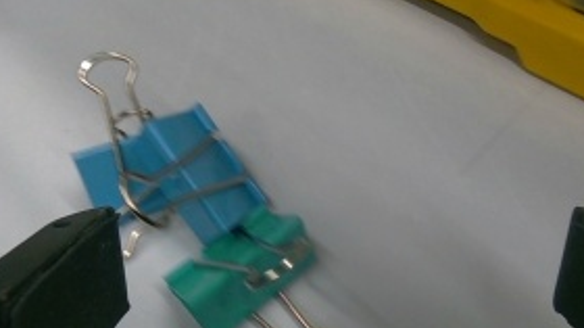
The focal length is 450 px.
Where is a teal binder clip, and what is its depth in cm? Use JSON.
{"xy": [257, 258], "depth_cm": 14.4}
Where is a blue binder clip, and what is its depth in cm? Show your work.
Position in the image: (165, 170)
Endpoints: (89, 193), (205, 111)
Apparent size = sqrt((205 - 89)**2 + (193 - 111)**2) = 142 px
Actual size ~ 4.8 cm
Depth = focal length * actual size / apparent size = 450 * 4.8 / 142 = 15.2 cm
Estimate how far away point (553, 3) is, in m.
0.187
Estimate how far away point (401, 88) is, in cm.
19.8
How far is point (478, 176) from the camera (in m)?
0.173
